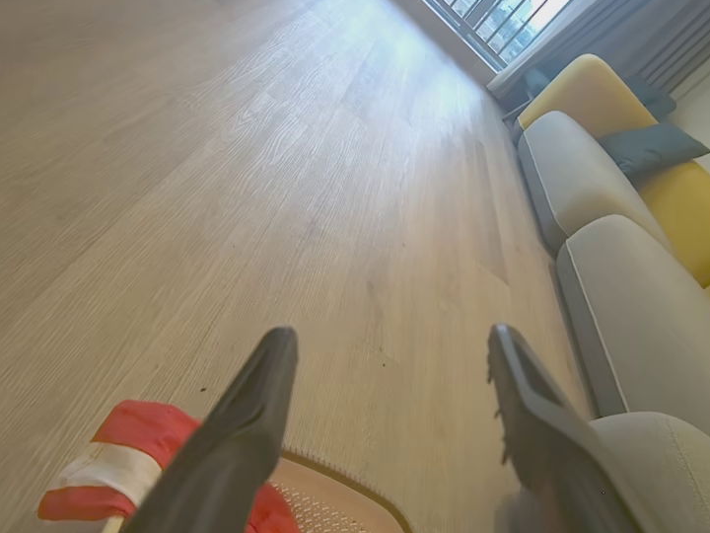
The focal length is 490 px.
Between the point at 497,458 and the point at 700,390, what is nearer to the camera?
the point at 497,458

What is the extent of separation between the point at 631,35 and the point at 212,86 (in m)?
3.50

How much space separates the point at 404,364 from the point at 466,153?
1.46 metres

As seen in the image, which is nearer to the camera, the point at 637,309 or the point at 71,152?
the point at 71,152

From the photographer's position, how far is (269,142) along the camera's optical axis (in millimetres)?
1131

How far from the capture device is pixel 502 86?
356.4cm

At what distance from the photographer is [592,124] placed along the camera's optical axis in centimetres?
278.3

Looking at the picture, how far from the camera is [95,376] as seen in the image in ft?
1.86

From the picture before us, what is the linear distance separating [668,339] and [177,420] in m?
1.25

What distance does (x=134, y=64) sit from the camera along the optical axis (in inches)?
39.10

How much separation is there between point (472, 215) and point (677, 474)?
1184 mm

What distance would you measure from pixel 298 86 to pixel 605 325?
1.17 meters

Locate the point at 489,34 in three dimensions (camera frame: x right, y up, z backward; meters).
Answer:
(1.072, 1.868, -3.788)

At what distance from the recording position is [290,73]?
145.5 cm

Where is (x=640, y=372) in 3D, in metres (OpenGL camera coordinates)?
(0.760, -0.283, -1.198)

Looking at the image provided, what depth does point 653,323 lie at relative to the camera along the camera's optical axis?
4.136 ft

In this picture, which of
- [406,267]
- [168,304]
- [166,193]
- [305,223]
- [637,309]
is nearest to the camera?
[168,304]

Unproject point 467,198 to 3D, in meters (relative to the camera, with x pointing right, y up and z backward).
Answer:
(0.416, 0.253, -1.755)

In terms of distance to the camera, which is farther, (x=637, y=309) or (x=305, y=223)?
(x=637, y=309)

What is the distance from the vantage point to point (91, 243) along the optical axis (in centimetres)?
67.7

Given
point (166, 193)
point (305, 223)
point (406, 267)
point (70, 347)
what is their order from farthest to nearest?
point (406, 267)
point (305, 223)
point (166, 193)
point (70, 347)

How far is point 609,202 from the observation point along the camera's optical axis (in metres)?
1.84

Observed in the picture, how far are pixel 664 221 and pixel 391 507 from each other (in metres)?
2.30
